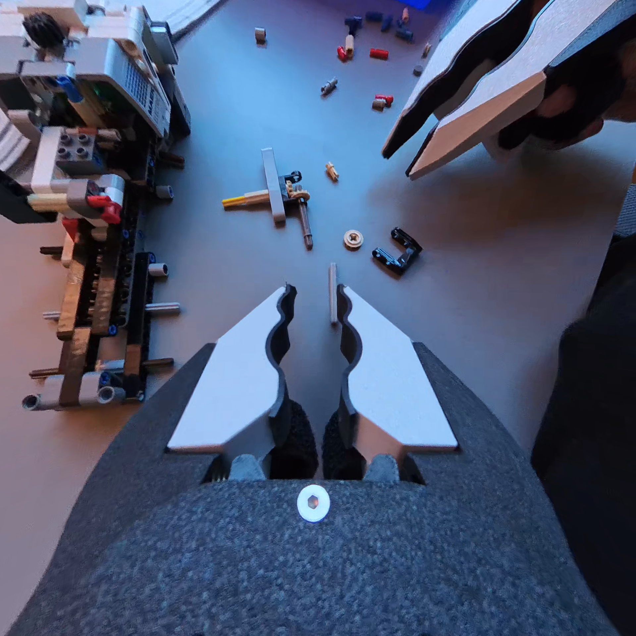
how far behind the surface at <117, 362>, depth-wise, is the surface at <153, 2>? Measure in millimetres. 87mm
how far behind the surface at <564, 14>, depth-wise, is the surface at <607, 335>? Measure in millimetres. 37mm
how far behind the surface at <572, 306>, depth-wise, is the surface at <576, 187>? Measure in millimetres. 29mm
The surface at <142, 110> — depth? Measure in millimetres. 137mm
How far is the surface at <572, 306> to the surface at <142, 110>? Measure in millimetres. 278mm
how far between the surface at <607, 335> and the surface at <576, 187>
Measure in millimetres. 124mm
